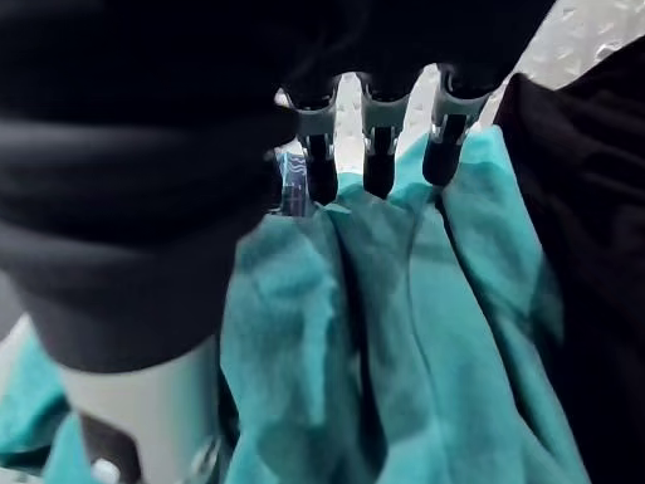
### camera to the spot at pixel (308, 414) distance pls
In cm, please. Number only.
11.7

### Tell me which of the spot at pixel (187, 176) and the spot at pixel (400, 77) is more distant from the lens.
spot at pixel (400, 77)

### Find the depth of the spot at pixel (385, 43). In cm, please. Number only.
8.0

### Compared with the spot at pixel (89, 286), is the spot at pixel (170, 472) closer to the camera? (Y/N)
N

